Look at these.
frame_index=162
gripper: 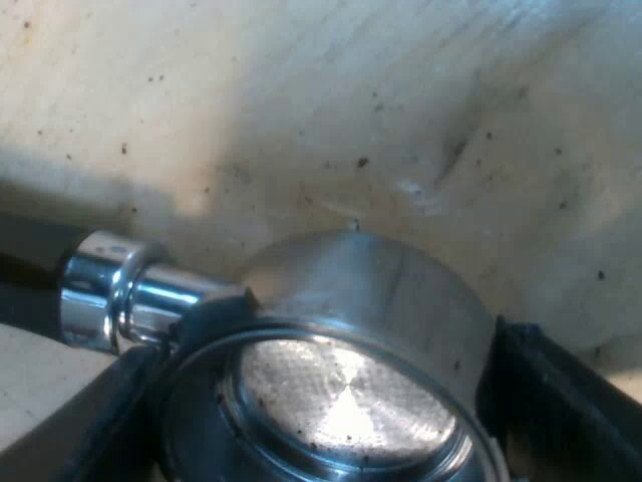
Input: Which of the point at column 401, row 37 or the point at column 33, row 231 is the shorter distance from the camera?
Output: The point at column 401, row 37 is in front.
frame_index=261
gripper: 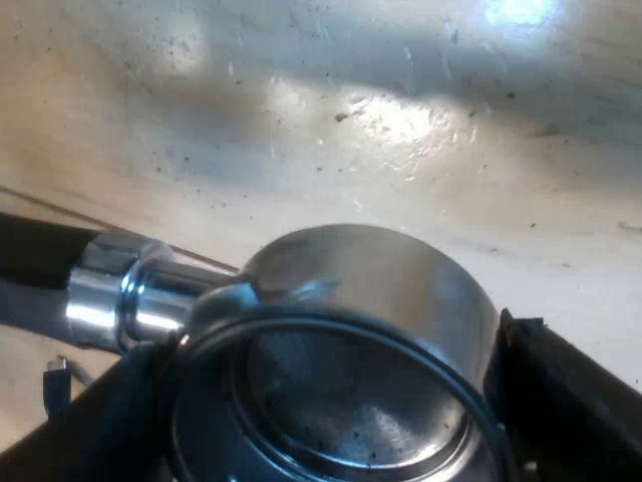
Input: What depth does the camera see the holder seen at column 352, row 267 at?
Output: It's about 10.3 centimeters away.
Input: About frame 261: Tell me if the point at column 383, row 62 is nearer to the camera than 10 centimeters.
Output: No.
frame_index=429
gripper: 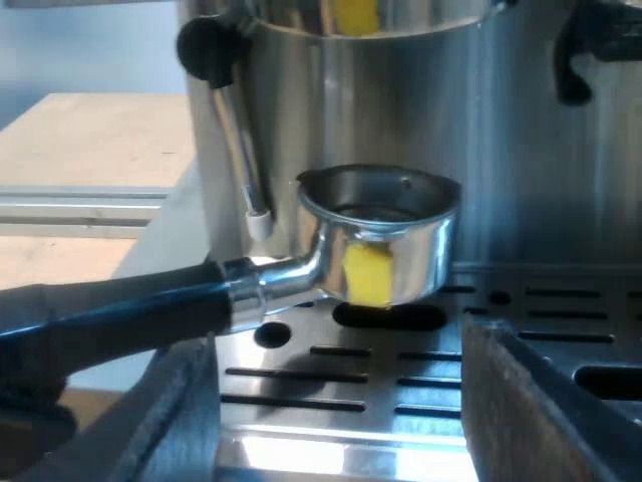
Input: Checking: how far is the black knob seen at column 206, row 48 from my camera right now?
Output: I'd say 27.0 centimeters.
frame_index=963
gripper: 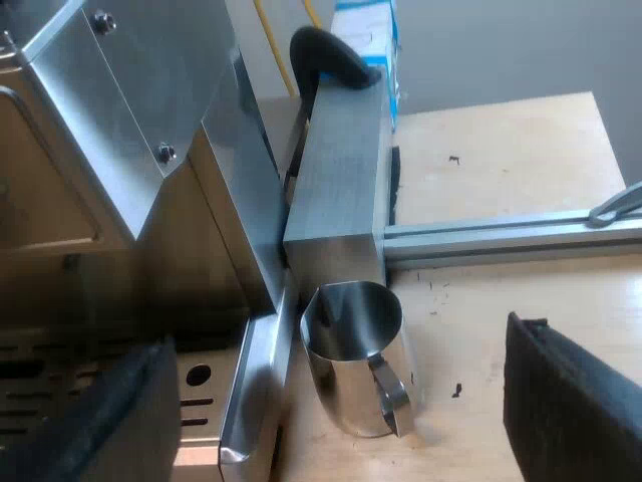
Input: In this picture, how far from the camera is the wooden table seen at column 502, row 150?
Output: About 64.9 centimeters from the camera.
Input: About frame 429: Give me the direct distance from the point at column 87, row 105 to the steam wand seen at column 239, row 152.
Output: Straight line: 45.8 centimeters.
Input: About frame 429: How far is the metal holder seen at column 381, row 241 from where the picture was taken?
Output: Somewhere near 22.4 centimeters.
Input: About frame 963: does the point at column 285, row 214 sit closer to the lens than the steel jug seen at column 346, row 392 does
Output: No.
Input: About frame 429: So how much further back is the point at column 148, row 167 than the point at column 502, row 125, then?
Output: Approximately 27.3 centimeters.
